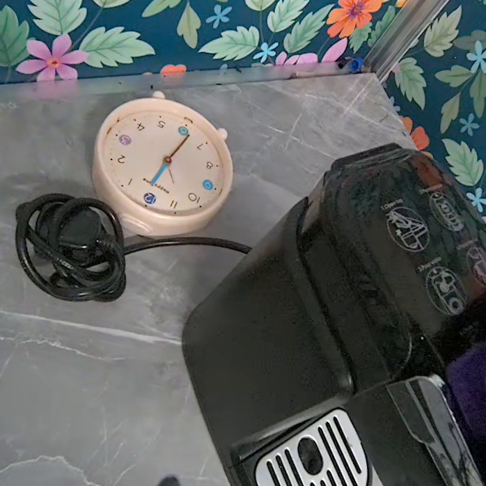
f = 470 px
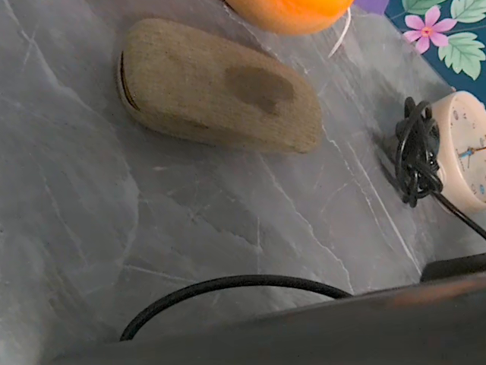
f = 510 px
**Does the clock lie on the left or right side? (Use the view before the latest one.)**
left

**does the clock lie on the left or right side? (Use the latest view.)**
right

